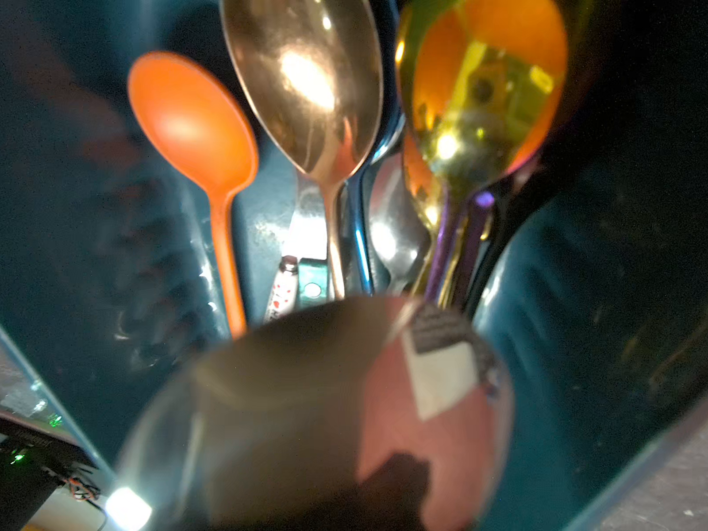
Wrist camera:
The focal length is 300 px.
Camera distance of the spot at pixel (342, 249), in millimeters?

108 mm or so.

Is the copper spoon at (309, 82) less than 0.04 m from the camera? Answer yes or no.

No

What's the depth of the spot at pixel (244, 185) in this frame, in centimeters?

Roughly 11.0 cm from the viewpoint.

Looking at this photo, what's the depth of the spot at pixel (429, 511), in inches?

About 2.5 in from the camera.

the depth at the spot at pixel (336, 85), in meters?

Close to 0.071 m.

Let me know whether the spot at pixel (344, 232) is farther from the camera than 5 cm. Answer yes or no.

Yes

